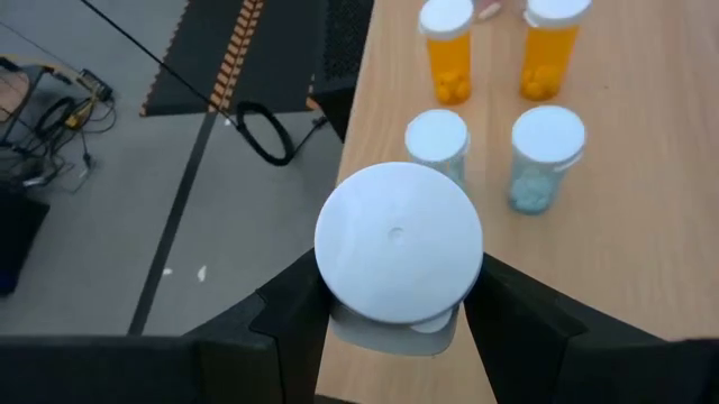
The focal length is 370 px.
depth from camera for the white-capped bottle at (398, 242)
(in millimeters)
81
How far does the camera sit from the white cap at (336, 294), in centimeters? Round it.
8
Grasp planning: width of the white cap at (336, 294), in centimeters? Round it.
4
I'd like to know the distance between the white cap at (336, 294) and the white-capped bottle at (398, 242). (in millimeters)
18
